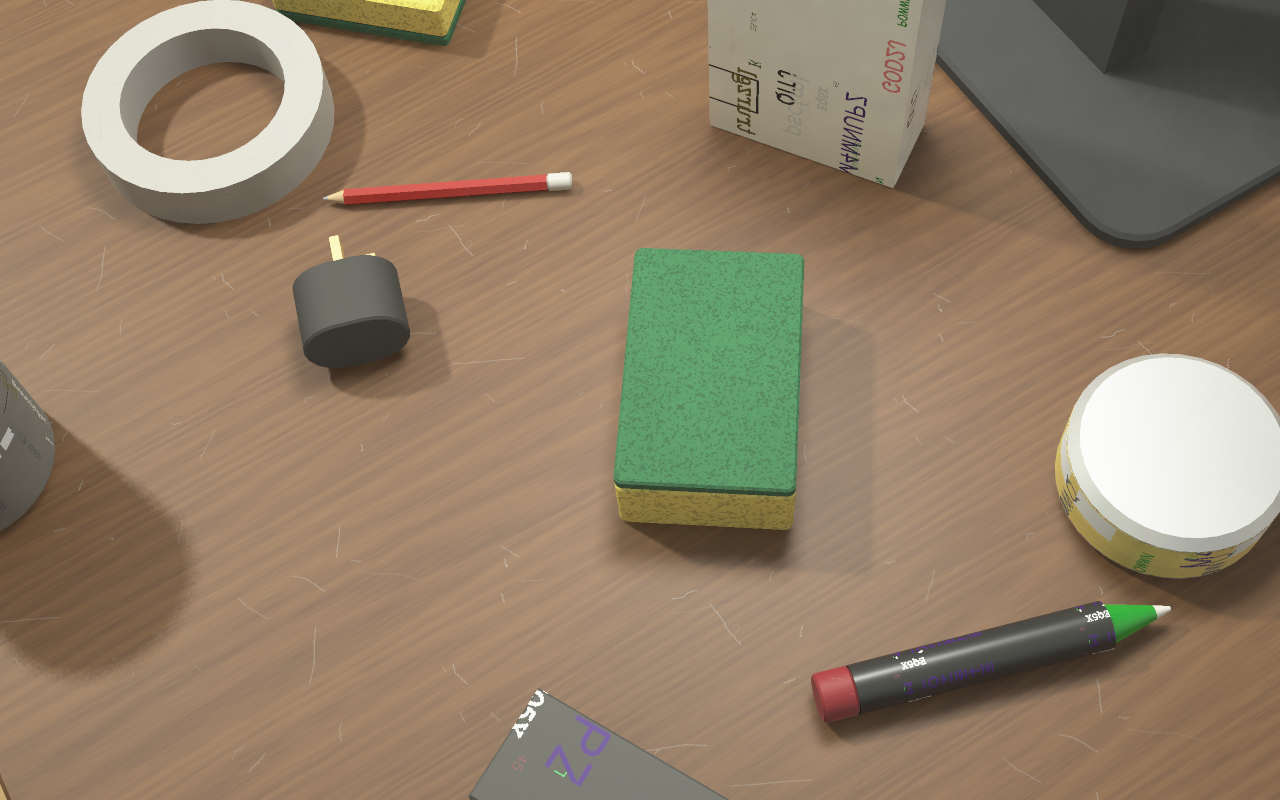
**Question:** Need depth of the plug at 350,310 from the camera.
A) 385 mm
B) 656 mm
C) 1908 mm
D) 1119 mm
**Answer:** B

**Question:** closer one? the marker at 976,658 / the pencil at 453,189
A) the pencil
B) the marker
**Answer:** B

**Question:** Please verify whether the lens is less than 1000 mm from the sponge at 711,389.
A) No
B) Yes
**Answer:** B

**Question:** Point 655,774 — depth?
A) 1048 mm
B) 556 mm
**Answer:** B

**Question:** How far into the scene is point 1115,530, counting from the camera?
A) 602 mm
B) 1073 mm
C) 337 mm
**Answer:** A

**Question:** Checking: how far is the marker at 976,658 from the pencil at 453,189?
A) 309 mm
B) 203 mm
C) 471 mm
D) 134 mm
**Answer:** A

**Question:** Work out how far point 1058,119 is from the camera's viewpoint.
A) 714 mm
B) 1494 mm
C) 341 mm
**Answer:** A

